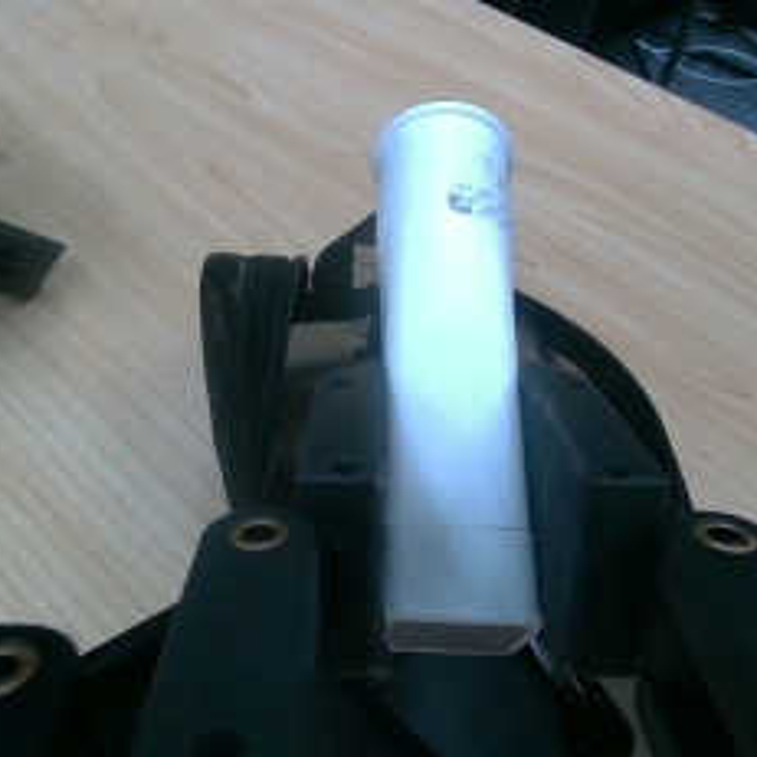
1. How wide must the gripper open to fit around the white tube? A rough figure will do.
roughly 2 cm
